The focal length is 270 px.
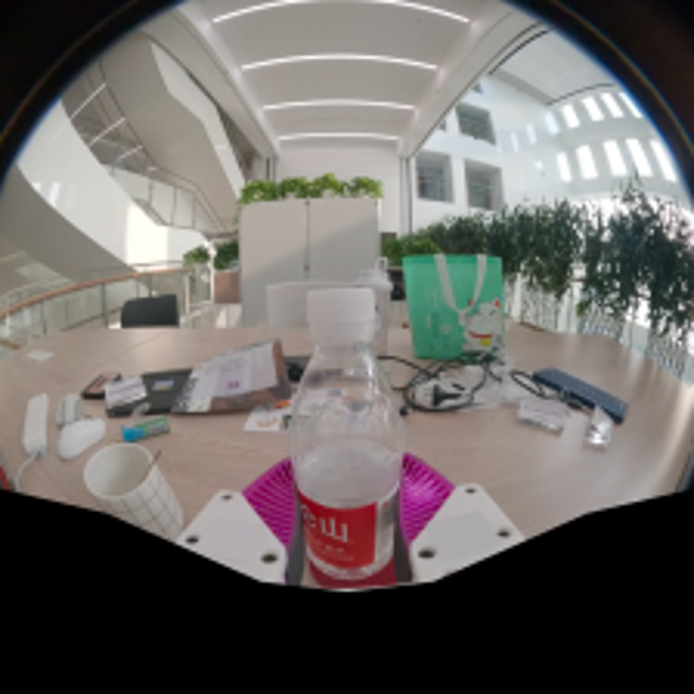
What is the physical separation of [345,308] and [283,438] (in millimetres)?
288

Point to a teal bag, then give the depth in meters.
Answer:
(453, 298), 0.571 meters

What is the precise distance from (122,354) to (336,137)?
7.494 meters

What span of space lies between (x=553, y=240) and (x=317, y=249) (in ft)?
8.032

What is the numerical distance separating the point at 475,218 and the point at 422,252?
1386mm

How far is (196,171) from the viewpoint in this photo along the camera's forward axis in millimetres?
3745

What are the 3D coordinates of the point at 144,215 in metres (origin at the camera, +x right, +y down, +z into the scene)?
(-3.229, -2.053, 2.917)

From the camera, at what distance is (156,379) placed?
17.80 inches

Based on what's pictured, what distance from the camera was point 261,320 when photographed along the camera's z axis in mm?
2809

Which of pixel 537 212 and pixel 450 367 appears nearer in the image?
pixel 450 367

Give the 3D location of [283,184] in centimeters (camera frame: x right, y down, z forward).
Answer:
(-70.4, -173.8, 248.6)

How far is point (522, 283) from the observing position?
8.954ft

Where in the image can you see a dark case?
[577,395]

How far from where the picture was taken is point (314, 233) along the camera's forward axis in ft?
8.499

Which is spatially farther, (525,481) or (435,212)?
(435,212)

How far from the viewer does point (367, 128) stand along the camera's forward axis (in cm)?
515.1

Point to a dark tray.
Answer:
(165,391)

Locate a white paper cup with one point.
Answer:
[131, 484]

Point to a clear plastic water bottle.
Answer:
[345,466]

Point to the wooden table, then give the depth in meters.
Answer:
(218, 435), 0.331 meters

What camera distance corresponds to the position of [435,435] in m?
0.345

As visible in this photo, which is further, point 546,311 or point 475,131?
point 475,131

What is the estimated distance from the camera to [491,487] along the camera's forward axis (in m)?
0.237
